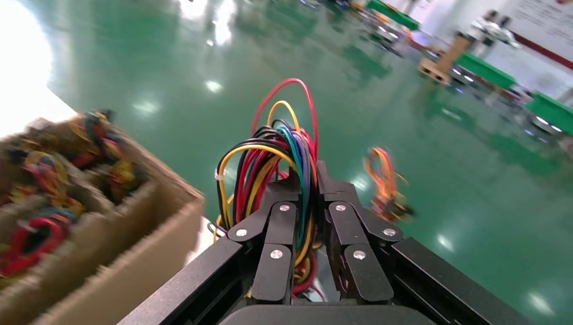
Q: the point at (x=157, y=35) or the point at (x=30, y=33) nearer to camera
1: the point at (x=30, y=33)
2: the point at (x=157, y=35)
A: 1
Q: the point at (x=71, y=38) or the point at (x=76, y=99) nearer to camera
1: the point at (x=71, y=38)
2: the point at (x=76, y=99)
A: 2
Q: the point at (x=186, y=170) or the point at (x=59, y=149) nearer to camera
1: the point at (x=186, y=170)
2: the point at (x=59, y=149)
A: 2
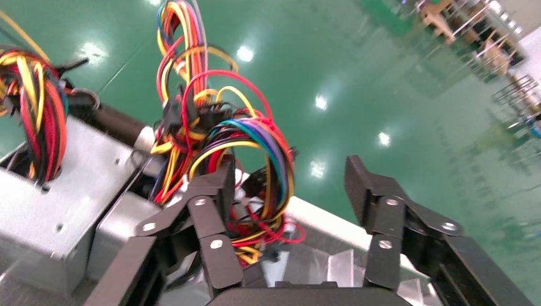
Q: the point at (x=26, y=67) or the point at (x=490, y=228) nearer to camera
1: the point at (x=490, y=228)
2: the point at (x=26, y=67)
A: 2
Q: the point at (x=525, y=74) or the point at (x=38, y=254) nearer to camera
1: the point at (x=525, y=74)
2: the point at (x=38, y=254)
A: 2
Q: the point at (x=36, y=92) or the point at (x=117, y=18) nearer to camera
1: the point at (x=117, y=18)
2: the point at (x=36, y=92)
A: 2
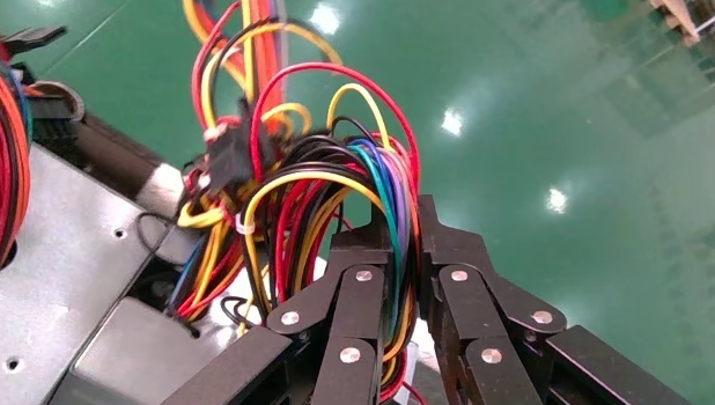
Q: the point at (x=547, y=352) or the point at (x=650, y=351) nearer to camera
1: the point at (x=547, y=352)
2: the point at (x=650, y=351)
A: 1
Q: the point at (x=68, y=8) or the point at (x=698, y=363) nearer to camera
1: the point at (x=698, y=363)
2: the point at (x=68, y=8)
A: 2
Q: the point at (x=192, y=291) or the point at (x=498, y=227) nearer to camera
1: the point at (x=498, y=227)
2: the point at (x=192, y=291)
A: 2
